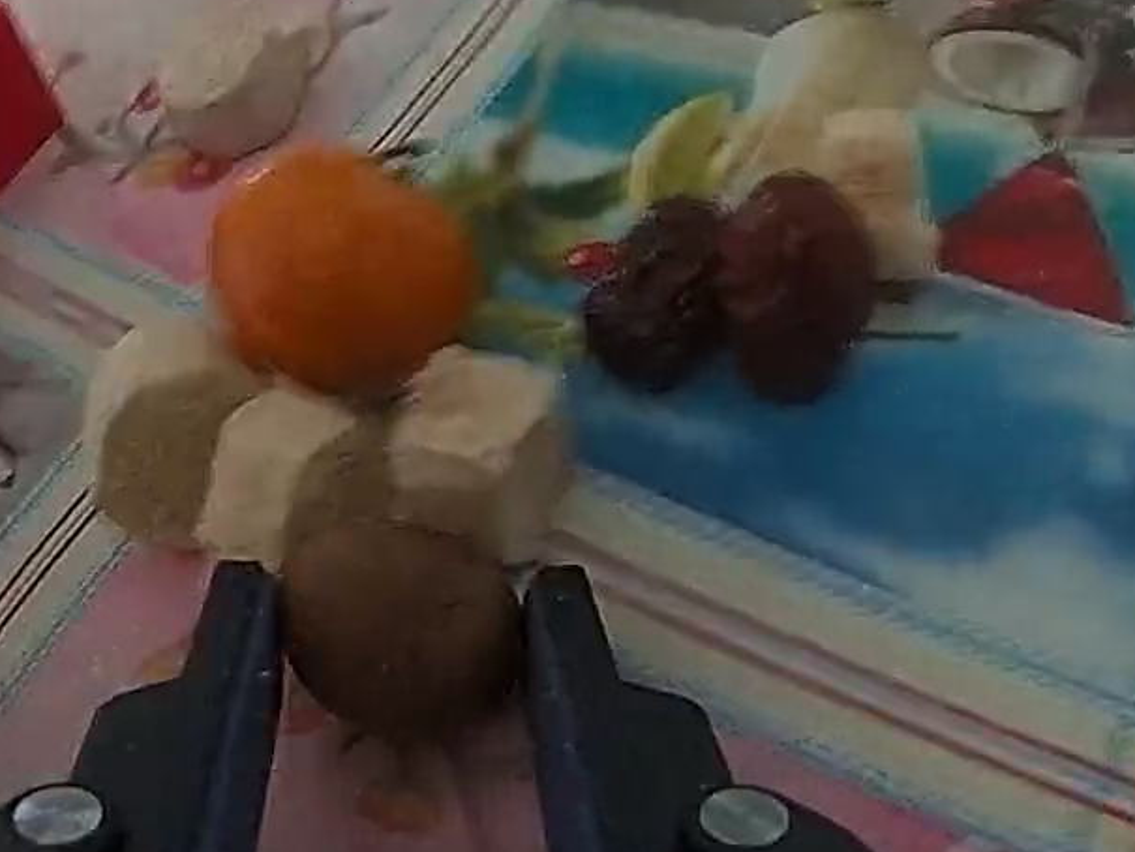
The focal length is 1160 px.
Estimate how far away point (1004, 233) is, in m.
0.142
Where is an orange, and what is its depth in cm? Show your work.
Location: (344, 263)
Edge pixels: (212, 218), (461, 331)
Size in pixels = sqrt((461 - 212)^2 + (331 - 218)^2) = 273 px
Real size: about 3.5 cm
Distance = focal length * real size / size in pixels = 1160 * 3.5 / 273 = 14.9 cm
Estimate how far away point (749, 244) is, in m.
0.125
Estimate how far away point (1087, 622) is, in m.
0.108
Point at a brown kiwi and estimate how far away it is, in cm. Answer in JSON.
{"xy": [402, 625], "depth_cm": 11.3}
